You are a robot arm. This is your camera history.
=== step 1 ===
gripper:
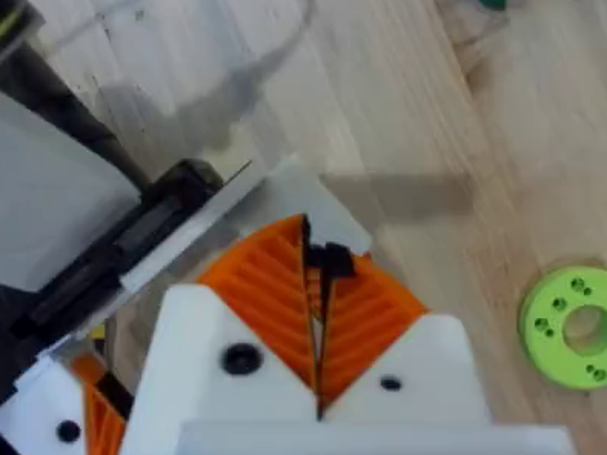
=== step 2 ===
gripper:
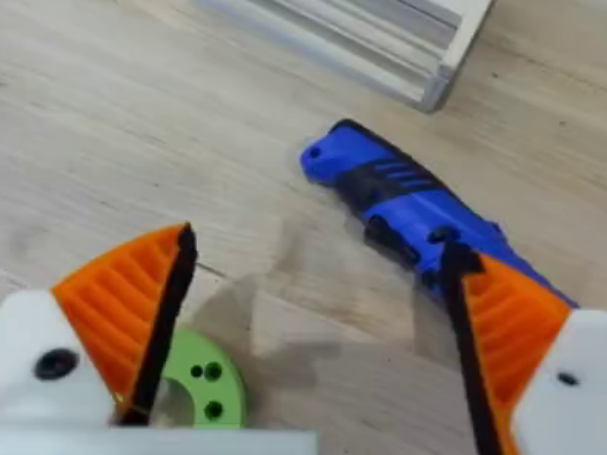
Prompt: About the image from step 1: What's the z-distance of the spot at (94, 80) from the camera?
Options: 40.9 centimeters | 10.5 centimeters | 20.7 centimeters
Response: 40.9 centimeters

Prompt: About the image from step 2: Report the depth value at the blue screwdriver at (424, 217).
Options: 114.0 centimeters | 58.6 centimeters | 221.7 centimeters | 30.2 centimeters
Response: 30.2 centimeters

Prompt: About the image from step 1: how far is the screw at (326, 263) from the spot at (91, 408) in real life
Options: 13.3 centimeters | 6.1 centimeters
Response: 13.3 centimeters

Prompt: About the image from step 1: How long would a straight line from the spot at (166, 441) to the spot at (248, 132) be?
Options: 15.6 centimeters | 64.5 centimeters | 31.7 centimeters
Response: 31.7 centimeters

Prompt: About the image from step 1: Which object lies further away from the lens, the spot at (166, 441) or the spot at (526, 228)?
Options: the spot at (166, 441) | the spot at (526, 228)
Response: the spot at (526, 228)

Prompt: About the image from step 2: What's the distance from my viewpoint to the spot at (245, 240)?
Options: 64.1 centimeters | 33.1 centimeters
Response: 33.1 centimeters

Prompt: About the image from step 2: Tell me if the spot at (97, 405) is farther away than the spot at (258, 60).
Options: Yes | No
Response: No

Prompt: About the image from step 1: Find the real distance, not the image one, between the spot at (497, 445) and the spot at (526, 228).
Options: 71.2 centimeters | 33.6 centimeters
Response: 33.6 centimeters

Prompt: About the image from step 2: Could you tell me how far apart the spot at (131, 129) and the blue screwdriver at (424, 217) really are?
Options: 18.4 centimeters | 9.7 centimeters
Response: 18.4 centimeters

